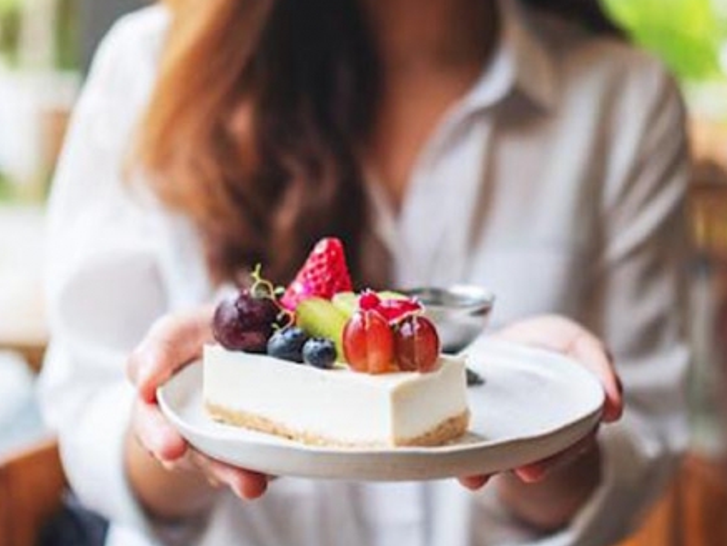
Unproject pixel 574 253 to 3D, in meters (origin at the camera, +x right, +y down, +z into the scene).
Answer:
(0.13, -0.01, 0.76)

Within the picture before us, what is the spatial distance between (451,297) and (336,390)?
7 cm

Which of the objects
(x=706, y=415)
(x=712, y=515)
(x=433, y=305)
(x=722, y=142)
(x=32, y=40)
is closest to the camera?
(x=433, y=305)

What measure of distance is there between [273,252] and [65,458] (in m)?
0.19

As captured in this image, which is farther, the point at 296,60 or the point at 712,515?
the point at 712,515

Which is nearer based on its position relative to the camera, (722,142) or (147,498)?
(147,498)

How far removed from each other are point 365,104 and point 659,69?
21 cm

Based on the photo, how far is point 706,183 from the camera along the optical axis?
4169mm

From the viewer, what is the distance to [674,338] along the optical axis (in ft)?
2.57

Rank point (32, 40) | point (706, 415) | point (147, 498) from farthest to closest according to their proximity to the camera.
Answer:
point (706, 415), point (32, 40), point (147, 498)

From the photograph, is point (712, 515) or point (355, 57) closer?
point (355, 57)

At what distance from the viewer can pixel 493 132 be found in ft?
2.59

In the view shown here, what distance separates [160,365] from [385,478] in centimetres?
13

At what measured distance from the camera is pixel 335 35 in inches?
29.5

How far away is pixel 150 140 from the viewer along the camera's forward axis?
737mm

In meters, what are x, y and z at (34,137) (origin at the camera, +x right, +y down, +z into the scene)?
(-0.57, -0.23, 2.08)

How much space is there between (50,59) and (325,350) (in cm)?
205

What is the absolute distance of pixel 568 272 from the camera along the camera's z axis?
2.47ft

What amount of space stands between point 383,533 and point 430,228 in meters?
0.19

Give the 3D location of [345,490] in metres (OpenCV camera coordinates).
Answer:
(-0.01, 0.13, 0.73)

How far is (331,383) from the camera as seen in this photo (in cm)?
52

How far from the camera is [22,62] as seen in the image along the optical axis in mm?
2659

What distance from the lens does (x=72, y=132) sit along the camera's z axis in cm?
79
